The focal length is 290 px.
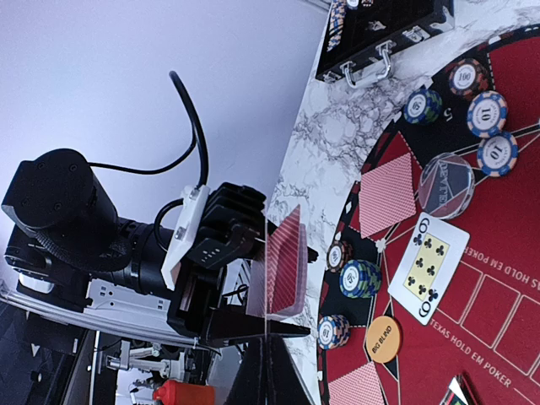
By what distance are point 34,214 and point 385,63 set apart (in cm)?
43.0

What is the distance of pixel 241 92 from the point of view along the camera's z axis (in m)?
0.656

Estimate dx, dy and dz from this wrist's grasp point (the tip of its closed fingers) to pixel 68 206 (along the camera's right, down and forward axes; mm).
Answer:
(-109, -49, 44)

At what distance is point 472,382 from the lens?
148 millimetres

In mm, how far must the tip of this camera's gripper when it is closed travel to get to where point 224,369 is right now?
747

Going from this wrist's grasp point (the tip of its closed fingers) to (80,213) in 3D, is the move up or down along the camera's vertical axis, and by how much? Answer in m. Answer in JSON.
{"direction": "up", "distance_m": 0.045}

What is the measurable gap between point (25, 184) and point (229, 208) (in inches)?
5.21

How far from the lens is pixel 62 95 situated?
55.4 cm

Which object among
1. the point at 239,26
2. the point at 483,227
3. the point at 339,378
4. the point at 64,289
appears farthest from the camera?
the point at 239,26

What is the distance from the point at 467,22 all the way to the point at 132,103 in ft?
2.135

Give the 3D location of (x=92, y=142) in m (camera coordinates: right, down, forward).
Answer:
(-0.410, -0.140, 0.608)

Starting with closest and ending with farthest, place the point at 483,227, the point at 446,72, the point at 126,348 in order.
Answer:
the point at 483,227
the point at 446,72
the point at 126,348

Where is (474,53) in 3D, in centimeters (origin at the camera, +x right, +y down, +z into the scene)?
(20.8, -14.4, 20.8)

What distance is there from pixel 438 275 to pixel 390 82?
0.843ft

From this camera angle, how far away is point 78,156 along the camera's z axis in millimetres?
155

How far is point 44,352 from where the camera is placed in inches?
130.18

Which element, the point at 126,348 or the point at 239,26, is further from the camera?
the point at 126,348

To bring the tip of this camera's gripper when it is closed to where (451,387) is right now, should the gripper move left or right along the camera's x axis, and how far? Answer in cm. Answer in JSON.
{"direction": "right", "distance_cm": 14.3}

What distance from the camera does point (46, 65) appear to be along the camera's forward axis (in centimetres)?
51.9

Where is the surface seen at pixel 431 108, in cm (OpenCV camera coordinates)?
(16.7, -9.1, 24.7)

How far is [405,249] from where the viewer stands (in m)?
0.263

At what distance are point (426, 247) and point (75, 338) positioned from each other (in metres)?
1.050

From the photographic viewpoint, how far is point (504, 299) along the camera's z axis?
15.0cm

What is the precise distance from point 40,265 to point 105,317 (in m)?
0.640

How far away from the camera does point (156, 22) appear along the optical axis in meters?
0.563

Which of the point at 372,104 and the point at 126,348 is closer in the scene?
the point at 372,104
